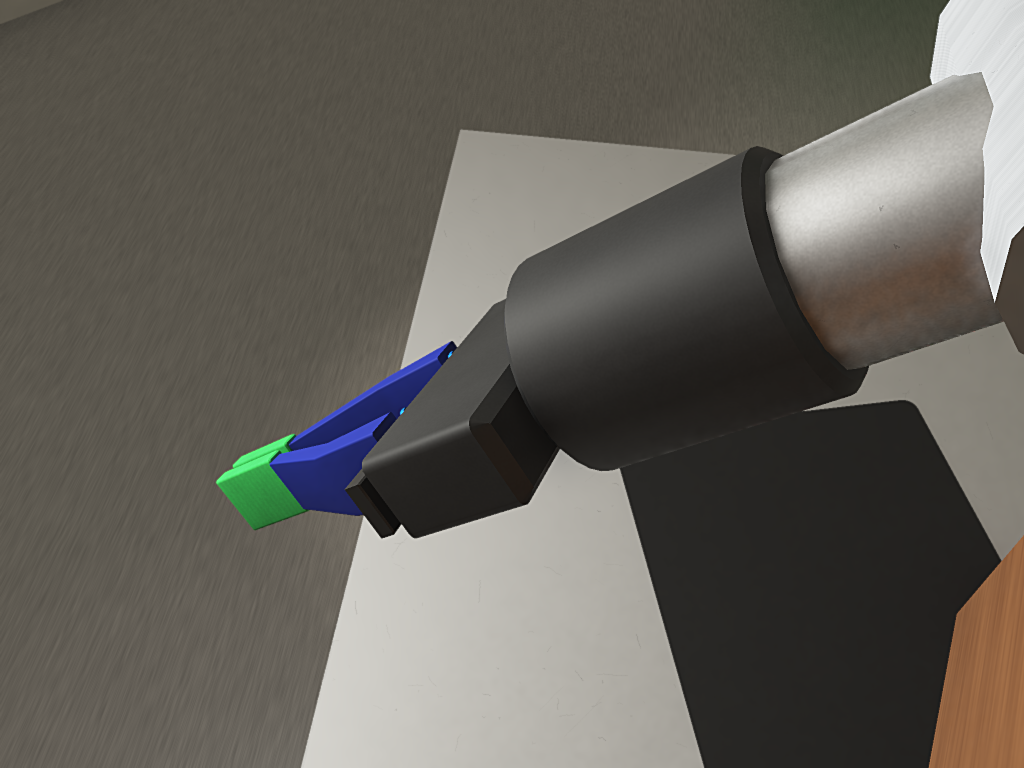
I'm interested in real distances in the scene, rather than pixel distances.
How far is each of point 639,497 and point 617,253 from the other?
1.572 feet

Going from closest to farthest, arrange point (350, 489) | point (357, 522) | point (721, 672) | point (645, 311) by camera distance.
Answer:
point (645, 311) → point (350, 489) → point (721, 672) → point (357, 522)

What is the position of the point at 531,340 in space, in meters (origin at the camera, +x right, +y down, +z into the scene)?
(0.005, -0.011, 0.241)

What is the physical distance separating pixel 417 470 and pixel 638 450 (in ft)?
0.188

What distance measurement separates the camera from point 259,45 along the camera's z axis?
8.230ft

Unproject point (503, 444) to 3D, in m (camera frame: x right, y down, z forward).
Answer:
(-0.002, 0.015, 0.236)

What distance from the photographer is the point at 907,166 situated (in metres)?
0.193

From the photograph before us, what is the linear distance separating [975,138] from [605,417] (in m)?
0.101

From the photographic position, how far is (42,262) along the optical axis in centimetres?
196.8

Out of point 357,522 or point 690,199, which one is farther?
point 357,522

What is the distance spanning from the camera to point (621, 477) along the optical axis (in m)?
0.702

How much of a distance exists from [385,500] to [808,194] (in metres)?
0.132

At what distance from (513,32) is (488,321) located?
2456 mm

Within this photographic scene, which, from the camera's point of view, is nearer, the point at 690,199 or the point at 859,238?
the point at 859,238

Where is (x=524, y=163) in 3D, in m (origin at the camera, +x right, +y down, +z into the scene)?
(0.012, -0.216, 0.936)

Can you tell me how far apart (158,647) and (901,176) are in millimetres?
1461

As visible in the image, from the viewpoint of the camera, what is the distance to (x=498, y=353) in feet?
0.886

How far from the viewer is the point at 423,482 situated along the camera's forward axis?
0.814 ft

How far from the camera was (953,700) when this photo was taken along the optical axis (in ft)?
0.605

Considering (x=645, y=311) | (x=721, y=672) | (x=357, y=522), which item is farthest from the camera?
(x=357, y=522)

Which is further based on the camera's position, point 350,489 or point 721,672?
point 721,672

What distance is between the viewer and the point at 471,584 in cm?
64.3

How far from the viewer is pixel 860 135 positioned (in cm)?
20.5
